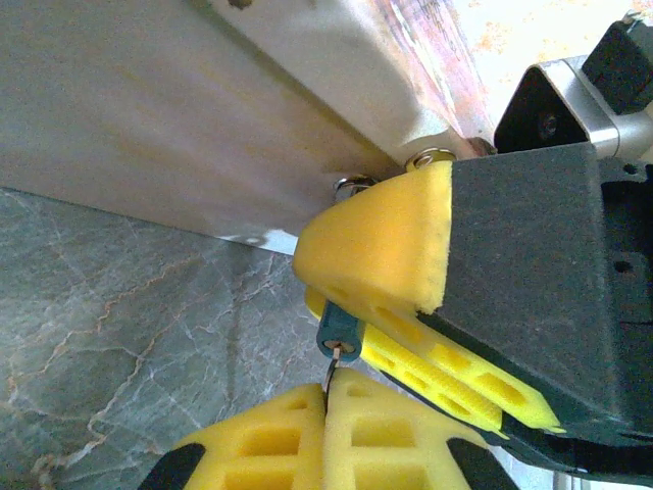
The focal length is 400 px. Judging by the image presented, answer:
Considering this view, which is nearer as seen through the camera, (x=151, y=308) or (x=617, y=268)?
(x=617, y=268)

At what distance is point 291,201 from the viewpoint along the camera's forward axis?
4.71 inches

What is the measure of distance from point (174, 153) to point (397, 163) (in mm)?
55

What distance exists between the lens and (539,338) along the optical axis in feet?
0.236

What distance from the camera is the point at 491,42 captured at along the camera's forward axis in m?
0.665

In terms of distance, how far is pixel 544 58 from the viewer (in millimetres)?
626

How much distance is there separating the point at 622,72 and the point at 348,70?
105mm

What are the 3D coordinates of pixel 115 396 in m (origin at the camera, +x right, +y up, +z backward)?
(-0.050, -0.037, -0.097)

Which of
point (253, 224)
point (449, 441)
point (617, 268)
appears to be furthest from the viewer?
point (253, 224)

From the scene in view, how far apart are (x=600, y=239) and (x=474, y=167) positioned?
28 millimetres

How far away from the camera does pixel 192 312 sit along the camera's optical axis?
0.402 feet

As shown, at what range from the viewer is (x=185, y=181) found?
100mm

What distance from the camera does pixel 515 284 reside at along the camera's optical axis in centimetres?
7.6

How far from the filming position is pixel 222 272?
0.453 ft

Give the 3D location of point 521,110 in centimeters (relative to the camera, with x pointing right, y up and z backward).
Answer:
(7.4, 5.0, -14.8)

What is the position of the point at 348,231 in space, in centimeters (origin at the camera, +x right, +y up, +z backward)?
(0.6, 0.3, -9.1)

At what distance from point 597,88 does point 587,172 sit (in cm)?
6.4

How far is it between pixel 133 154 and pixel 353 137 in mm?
49

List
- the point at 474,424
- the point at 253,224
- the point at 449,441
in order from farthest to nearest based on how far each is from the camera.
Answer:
the point at 253,224
the point at 474,424
the point at 449,441

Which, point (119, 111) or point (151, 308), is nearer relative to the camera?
point (119, 111)

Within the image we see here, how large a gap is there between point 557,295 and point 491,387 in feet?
0.083

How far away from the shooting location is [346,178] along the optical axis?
110mm

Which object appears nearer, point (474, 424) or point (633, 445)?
point (633, 445)
